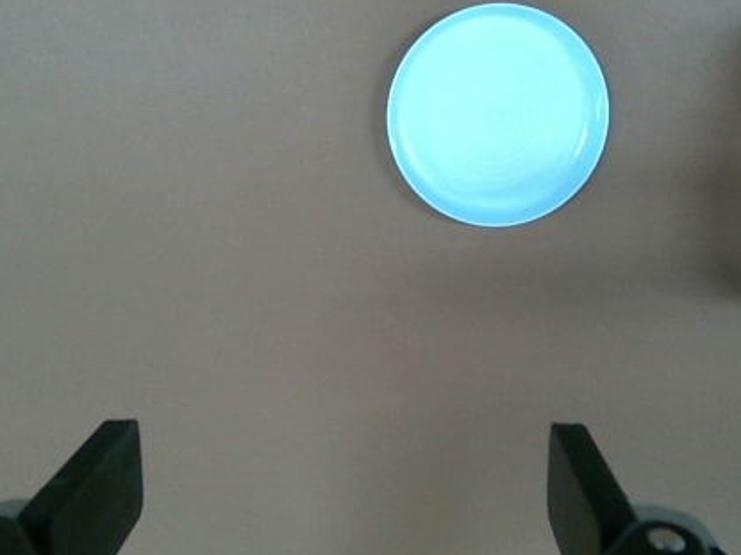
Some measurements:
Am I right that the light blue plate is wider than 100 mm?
yes
